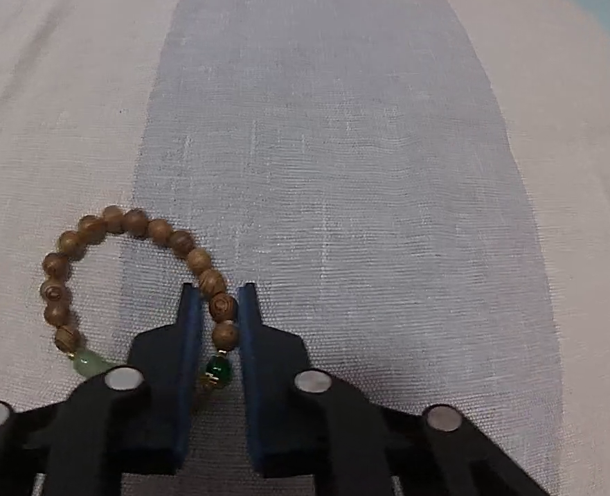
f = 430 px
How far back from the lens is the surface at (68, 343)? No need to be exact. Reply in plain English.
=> Close to 10 cm.
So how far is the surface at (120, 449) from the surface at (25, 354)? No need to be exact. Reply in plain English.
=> Best guess: 6 cm.
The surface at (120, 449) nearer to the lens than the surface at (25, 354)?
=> yes
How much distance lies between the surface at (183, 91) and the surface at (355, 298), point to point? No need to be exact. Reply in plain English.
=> It's about 10 cm.
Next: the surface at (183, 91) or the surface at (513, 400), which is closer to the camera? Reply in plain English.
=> The closer one is the surface at (513, 400).
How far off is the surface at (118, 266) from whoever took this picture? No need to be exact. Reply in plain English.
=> The surface at (118, 266) sits about 12 cm away.
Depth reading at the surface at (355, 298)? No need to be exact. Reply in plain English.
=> Around 13 cm.
